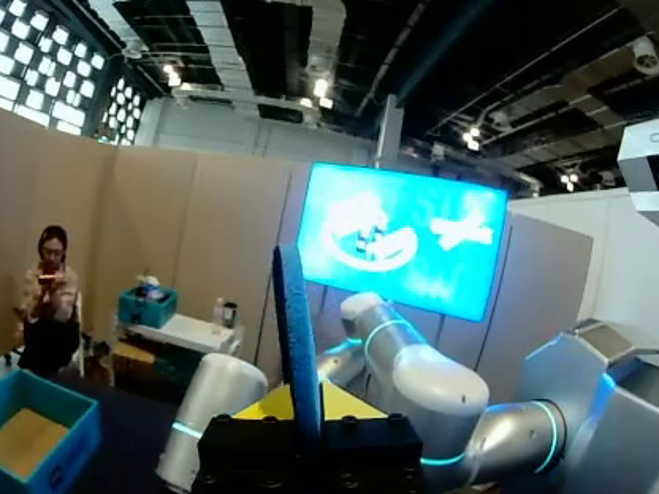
Operator: distance from camera to the point at (173, 377)?
1. 7.7 m 2. 3.7 m 3. 1.8 m 4. 0.8 m
Robot: 3
Operator: For the log: distance between the point at (583, 399) and the point at (173, 377)?
1. 4.2 m 2. 2.9 m 3. 2.0 m 4. 6.1 m
Robot: 3
Operator: How far back from the lens is the point at (363, 258)?
1. 1.0 m 2. 1.7 m 3. 0.5 m
Robot: 2
Operator: Please report the distance between the lens and the point at (566, 433).
1. 0.2 m 2. 0.6 m 3. 0.3 m
Robot: 3
Operator: Judging from the image, how far is the point at (566, 433) from the point at (270, 94)?
1. 11.8 m 2. 7.8 m 3. 5.1 m 4. 17.9 m
Robot: 2
Operator: Work out which of the point at (211, 154) and the point at (583, 399) is closer to the camera.
1. the point at (211, 154) 2. the point at (583, 399)
Robot: 2
Operator: Does the point at (45, 165) or the point at (270, 94) sit farther from the camera?
1. the point at (270, 94) 2. the point at (45, 165)
Robot: 1
